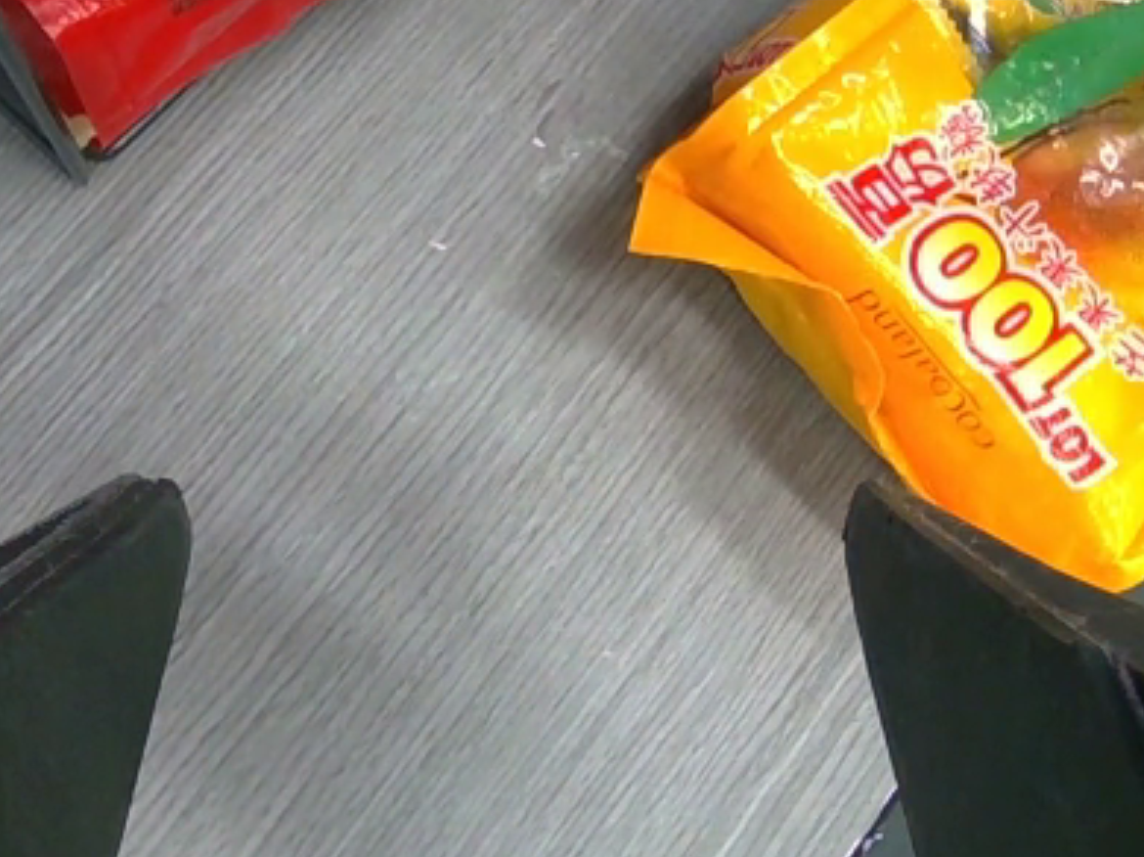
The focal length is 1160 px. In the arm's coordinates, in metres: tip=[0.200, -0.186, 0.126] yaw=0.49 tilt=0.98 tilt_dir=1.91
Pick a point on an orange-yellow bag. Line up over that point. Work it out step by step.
Orange-yellow bag: pixel (1075, 168)
Where the gripper would land: (400, 489)
Gap right in the image ≈ 0.131 m
Gap up in the image ≈ 0.066 m
Image right, in the arm's axes = (cos(yaw), sin(yaw)) = (cos(0.49), sin(0.49)) = (0.882, 0.471)
Image up, in the arm's axes = (-sin(yaw), cos(yaw)) = (-0.471, 0.882)
Move = gap right × image right + gap up × image up = 0.131 × (0.882, 0.471) + 0.066 × (-0.471, 0.882) = (0.084, 0.120) m
New position = tip + move = (0.200, -0.186) + (0.084, 0.120) = (0.284, -0.066) m
Distance to move = √(0.084² + 0.120²) = 0.146 m
Lined up before the move (within 0.02 m)? 0.146 ≥ 0.02, so no
